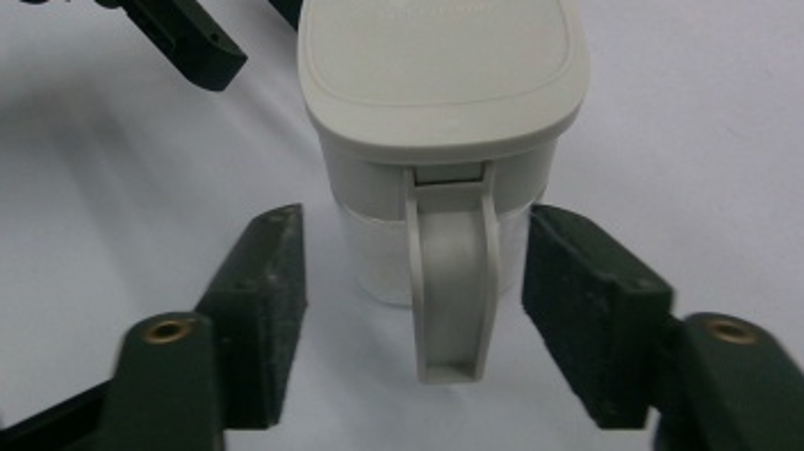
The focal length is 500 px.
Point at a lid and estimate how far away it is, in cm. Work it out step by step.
Position in the image: (442, 62)
Endpoints: (299, 54), (586, 54)
Span in the image = 586 − 299 = 287 px
True span ≈ 7.6 cm
Distance = focal length × true span ÷ span in the image = 500 × 7.6 ÷ 287 = 13.2 cm
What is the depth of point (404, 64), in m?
0.130
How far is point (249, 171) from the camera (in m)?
0.262
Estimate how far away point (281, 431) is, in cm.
18.6
